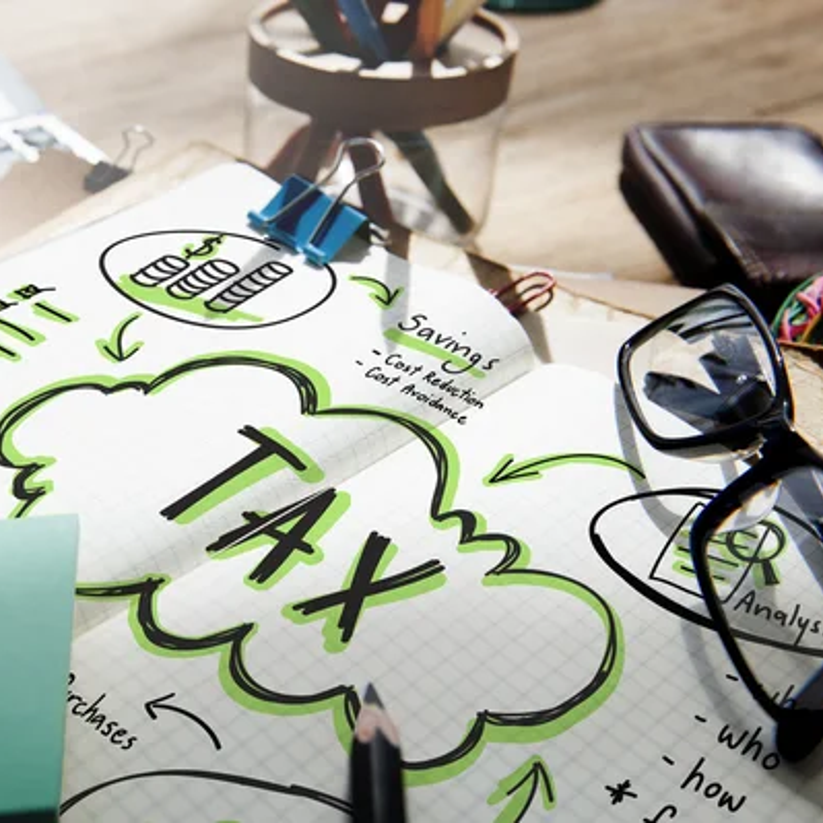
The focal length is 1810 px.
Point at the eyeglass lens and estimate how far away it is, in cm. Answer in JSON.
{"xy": [702, 372], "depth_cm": 58.3}
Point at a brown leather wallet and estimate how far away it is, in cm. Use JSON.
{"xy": [735, 203], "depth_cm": 69.1}
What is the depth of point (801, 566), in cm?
51.8
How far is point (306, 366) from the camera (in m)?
0.562
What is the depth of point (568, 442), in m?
0.548
